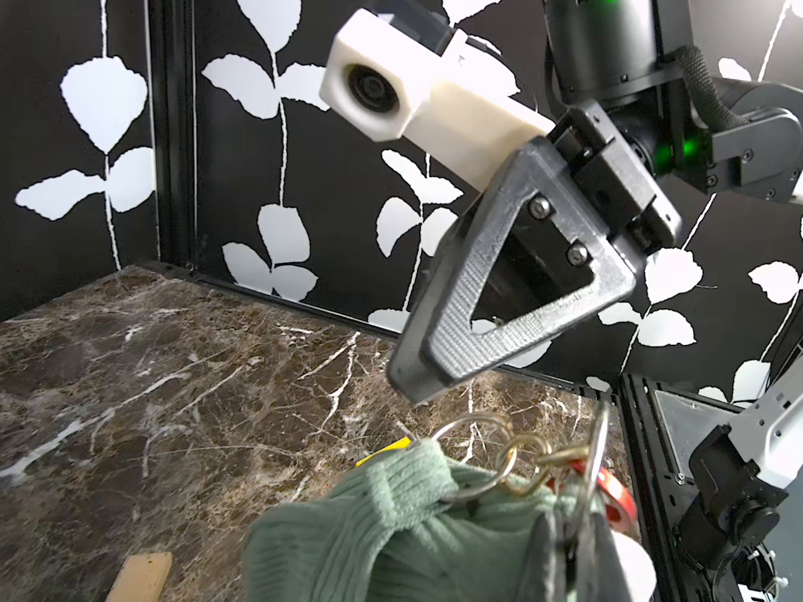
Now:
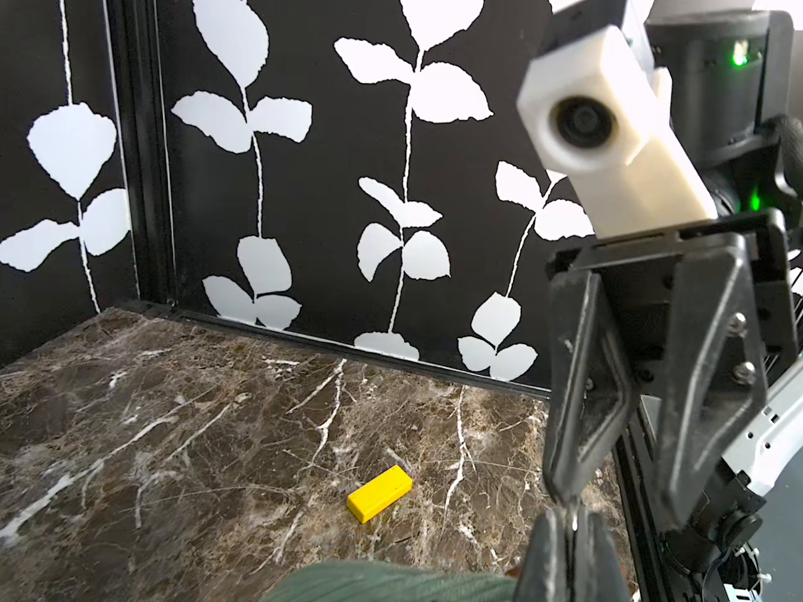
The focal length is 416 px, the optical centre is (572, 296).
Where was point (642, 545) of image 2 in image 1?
[652, 538]
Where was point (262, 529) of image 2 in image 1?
[267, 489]
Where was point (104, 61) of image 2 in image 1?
[139, 20]
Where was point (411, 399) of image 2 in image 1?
hidden
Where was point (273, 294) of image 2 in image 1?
[291, 265]
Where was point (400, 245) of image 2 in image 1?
[420, 221]
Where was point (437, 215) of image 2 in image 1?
[458, 192]
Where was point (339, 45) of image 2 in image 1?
hidden
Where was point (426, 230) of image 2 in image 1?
[446, 207]
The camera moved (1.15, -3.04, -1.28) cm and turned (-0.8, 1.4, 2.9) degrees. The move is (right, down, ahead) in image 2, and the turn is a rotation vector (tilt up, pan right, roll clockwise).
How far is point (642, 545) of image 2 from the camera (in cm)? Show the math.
In image 1: (652, 538)
Lens distortion: small, but non-square pixels can throw off triangulation
Depth ~ 51.0 cm
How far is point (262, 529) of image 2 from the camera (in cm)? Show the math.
In image 1: (267, 489)
Lens distortion: small, but non-square pixels can throw off triangulation
Depth ~ 38.7 cm
